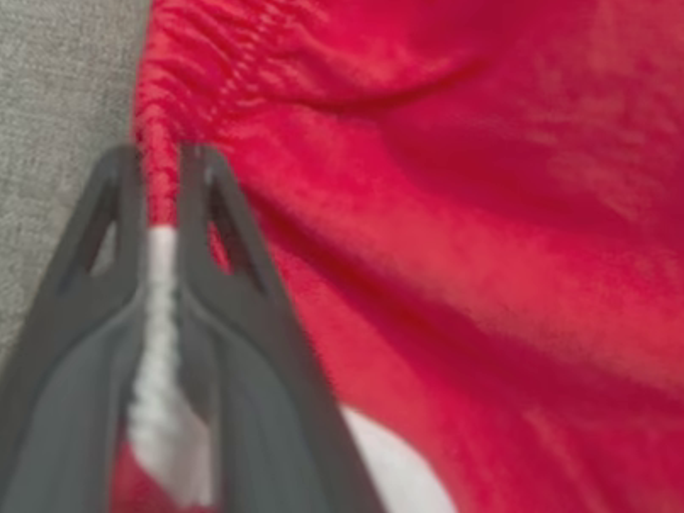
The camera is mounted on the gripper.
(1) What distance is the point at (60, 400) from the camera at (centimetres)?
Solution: Roughly 7.1 cm.
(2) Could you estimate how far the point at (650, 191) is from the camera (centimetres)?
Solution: It's about 11.7 cm away.
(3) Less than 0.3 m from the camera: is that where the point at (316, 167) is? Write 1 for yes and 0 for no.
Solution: 1
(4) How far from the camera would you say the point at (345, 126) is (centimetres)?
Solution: I'd estimate 13.9 cm.
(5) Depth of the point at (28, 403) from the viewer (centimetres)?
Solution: It's about 6.9 cm away.
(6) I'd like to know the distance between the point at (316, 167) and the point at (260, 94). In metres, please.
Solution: Approximately 0.016 m.
